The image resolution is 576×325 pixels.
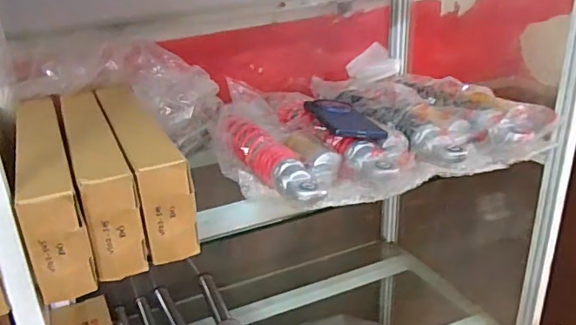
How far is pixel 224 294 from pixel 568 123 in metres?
0.678

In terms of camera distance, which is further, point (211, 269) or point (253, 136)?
point (211, 269)

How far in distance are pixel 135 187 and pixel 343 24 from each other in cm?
71.6

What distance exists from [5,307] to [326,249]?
78.7 cm

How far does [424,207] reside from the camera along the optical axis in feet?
3.666

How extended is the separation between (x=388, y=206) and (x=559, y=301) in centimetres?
47.9

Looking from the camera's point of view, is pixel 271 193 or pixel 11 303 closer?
pixel 11 303

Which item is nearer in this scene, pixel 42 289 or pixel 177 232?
pixel 42 289

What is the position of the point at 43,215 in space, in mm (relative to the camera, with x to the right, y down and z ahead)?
(-218, 47, 421)

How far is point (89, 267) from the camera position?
46.4 cm

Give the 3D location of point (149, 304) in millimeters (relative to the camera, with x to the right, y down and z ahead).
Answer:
(-275, 281, 958)

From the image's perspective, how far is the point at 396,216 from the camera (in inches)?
45.40

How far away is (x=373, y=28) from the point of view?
1052mm

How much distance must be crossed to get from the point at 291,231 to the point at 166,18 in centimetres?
51.9

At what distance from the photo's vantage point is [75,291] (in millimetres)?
459

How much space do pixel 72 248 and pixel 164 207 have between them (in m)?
0.097

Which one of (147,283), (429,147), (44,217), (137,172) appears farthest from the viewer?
(147,283)

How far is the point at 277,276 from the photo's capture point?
1101mm

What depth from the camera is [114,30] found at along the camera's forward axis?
0.810 meters

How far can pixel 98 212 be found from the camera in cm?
46.1

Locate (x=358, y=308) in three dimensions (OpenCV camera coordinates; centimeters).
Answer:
(16.2, 34.2, 118.9)

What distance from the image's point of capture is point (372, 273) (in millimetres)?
1058

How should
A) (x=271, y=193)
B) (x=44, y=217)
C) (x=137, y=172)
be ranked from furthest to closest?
(x=271, y=193), (x=137, y=172), (x=44, y=217)
